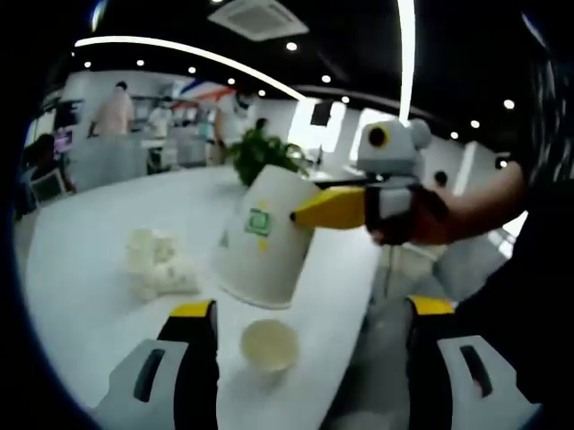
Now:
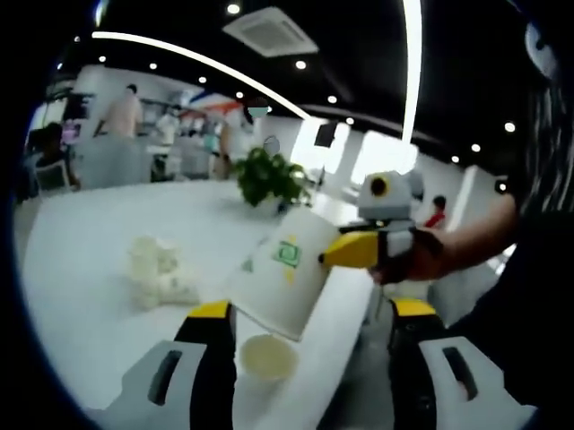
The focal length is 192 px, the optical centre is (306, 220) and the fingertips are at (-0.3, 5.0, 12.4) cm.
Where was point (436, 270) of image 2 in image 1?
[442, 236]
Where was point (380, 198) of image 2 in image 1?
[380, 149]
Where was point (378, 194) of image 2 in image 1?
[377, 146]
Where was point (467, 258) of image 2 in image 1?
[477, 224]
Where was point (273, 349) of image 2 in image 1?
[275, 334]
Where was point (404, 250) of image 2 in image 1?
[401, 211]
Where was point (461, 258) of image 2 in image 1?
[470, 223]
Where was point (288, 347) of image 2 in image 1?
[290, 331]
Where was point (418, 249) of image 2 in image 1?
[420, 210]
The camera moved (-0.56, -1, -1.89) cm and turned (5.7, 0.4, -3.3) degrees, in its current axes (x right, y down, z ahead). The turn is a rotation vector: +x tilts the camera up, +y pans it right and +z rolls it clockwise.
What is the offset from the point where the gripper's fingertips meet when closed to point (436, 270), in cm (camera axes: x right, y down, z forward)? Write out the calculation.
In image 1: (442, 236)
Lens distortion: too large to triangulate
Estimated depth ≈ 22.2 cm
Right of the camera ≈ 18.5 cm
Down from the camera ≈ 7.2 cm
From the fingertips = (right, down, depth) - fingertips = (18.5, 7.2, 22.2) - (-0.3, 5.0, 12.4) = (18.8, 2.2, 9.8) cm
Between the fingers? no
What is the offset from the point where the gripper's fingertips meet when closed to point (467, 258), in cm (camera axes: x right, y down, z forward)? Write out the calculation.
In image 1: (477, 224)
Lens distortion: too large to triangulate
Estimated depth ≈ 20.9 cm
Right of the camera ≈ 24.3 cm
Down from the camera ≈ 5.7 cm
From the fingertips = (right, down, depth) - fingertips = (24.3, 5.7, 20.9) - (-0.3, 5.0, 12.4) = (24.6, 0.7, 8.5) cm
Between the fingers? no
